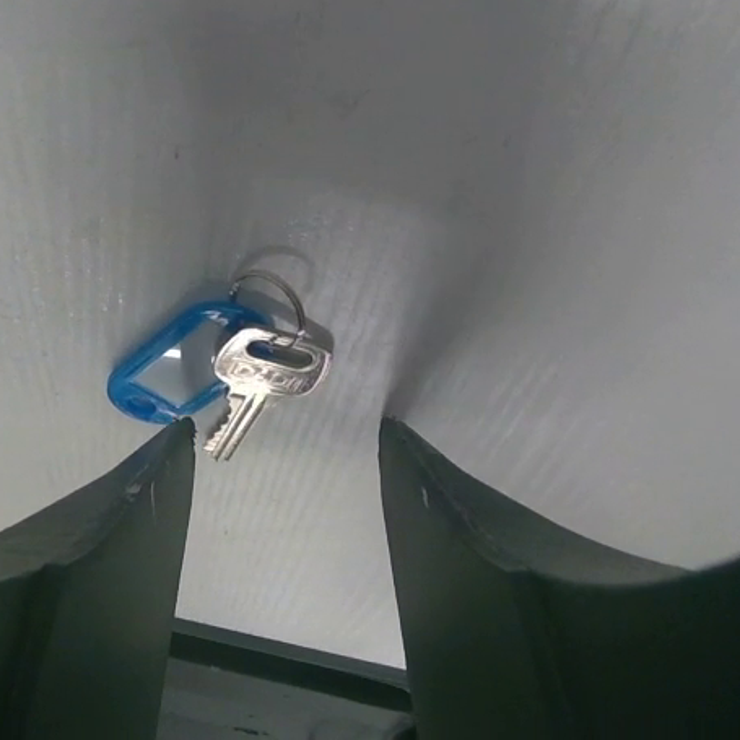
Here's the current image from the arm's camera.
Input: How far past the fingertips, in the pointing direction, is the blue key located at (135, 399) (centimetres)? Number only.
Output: 1.1
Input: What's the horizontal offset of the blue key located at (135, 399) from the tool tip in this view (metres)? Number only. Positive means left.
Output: 0.037
